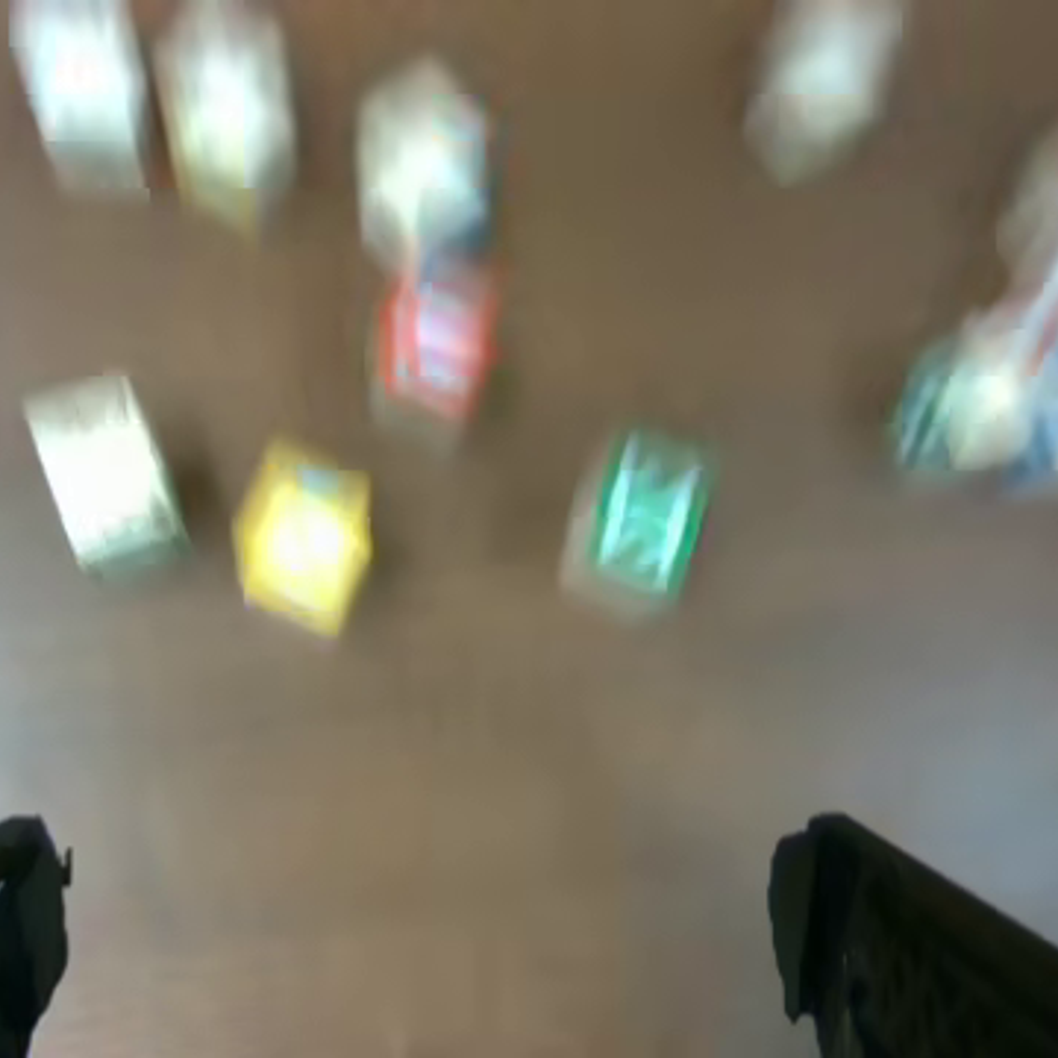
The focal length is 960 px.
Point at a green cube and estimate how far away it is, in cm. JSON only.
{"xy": [636, 515], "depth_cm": 27.8}
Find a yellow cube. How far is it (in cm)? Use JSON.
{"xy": [301, 536], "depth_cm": 26.6}
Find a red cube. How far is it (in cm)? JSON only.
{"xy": [433, 336], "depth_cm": 28.4}
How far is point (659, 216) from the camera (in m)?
0.338
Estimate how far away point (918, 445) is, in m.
0.321
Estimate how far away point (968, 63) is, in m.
0.369
